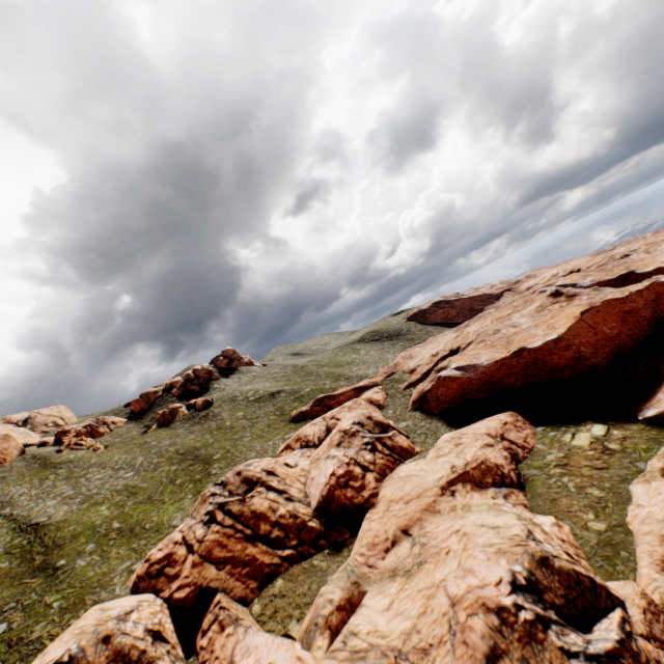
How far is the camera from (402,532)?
28688 mm

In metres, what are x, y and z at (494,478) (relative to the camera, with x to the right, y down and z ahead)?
(14.82, 13.40, 30.30)

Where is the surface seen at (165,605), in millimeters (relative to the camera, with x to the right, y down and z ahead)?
(-13644, 22400, 27203)

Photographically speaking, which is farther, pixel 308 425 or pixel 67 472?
pixel 67 472

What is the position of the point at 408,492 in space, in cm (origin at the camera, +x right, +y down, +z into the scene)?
(733, 1541, 3192)

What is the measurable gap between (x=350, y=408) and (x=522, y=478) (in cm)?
2706

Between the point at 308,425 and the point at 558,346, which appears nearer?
the point at 558,346

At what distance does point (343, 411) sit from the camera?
175 feet

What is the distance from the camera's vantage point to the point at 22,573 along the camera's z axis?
36625 millimetres

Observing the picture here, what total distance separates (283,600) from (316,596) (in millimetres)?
2880

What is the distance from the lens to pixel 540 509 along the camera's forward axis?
2794cm

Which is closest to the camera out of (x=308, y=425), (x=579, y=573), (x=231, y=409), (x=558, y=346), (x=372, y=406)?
(x=579, y=573)

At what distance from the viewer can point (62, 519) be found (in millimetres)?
43812

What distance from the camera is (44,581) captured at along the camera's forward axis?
3491 cm

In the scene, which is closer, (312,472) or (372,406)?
(312,472)

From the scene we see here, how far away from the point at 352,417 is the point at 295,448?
10270mm

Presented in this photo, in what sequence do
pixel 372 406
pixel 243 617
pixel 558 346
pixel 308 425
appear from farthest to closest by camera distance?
pixel 372 406 → pixel 308 425 → pixel 558 346 → pixel 243 617

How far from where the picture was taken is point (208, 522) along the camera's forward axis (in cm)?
3169

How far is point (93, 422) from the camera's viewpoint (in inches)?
2879

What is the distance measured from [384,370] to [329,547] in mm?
40305

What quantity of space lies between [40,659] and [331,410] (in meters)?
42.7

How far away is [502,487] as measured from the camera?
29891 millimetres

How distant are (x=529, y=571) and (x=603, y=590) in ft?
13.5
